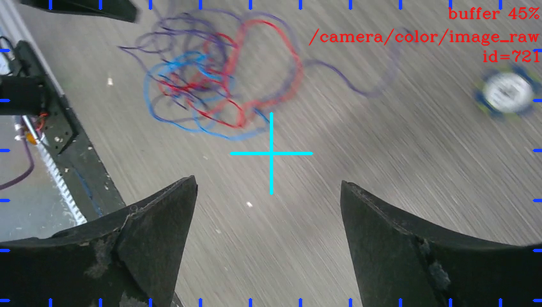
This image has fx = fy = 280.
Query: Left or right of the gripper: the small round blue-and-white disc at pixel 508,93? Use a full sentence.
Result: With respect to the fingers, the small round blue-and-white disc at pixel 508,93 is located on the right.
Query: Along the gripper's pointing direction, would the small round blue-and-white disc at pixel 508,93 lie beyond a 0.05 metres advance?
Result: yes
